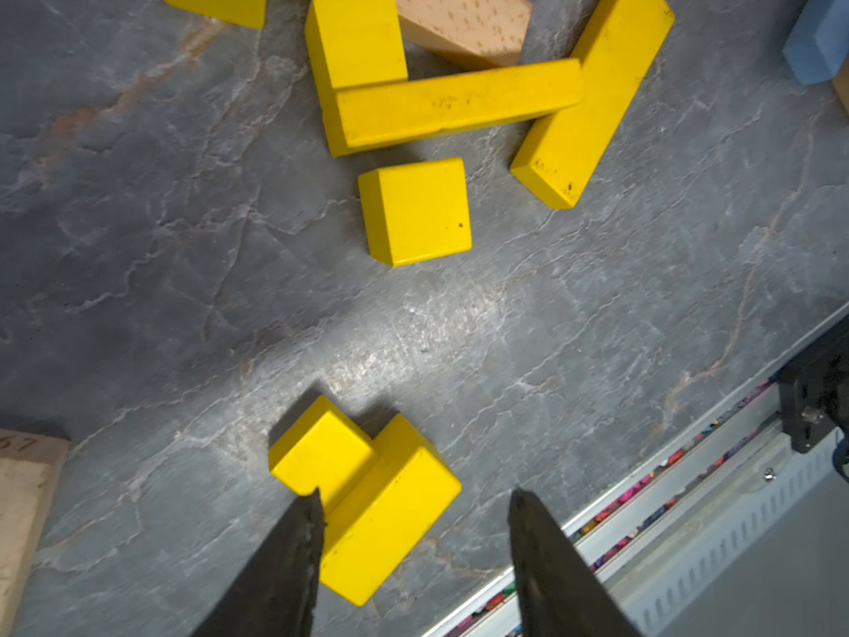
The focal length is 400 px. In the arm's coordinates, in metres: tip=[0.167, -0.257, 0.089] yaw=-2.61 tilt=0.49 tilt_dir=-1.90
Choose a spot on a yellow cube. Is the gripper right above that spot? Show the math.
Yellow cube: pixel (415, 198)
Going straight down, the gripper lands at: (339, 394)
Error right in the image: about 0.021 m
Error up in the image: about 0.072 m
Image right, in the arm's axes = (cos(yaw), sin(yaw)) = (cos(-2.61), sin(-2.61)) = (-0.862, -0.507)
Image up, in the arm's axes = (-sin(yaw), cos(yaw)) = (0.507, -0.862)
Move = error right * image right + error up * image up = 0.021 * (-0.862, -0.507) + 0.072 * (0.507, -0.862) = (0.018, -0.073) m
Target = tip + move = (0.167, -0.257) + (0.018, -0.073) = (0.185, -0.330) m
Length of the move = sqrt(0.018^2 + (-0.073)^2) = 0.075 m
Lined up (within 0.02 m)? 0.075 >= 0.02, so no
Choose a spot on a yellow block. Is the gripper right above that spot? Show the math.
Yellow block: pixel (628, 28)
Going straight down, the gripper lands at: (339, 394)
Error right in the image: about 0.122 m
Error up in the image: about 0.141 m
Image right, in the arm's axes = (cos(yaw), sin(yaw)) = (cos(-2.61), sin(-2.61)) = (-0.862, -0.507)
Image up, in the arm's axes = (-sin(yaw), cos(yaw)) = (0.507, -0.862)
Move = error right * image right + error up * image up = 0.122 * (-0.862, -0.507) + 0.141 * (0.507, -0.862) = (-0.034, -0.183) m
Target = tip + move = (0.167, -0.257) + (-0.034, -0.183) = (0.133, -0.440) m
Length of the move = sqrt((-0.034)^2 + (-0.183)^2) = 0.186 m
Lined up (within 0.02 m)? 0.186 >= 0.02, so no
